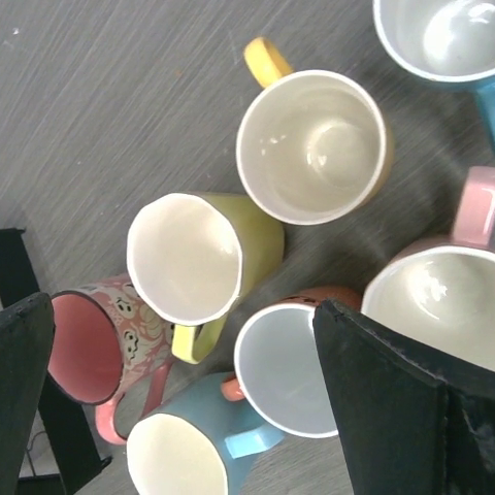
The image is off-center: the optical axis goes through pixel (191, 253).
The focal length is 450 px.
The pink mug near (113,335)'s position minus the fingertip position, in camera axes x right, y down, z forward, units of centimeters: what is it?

(-5.3, 4.1, 17.1)

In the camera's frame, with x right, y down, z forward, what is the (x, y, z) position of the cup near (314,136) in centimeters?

(8.9, -8.5, 32.4)

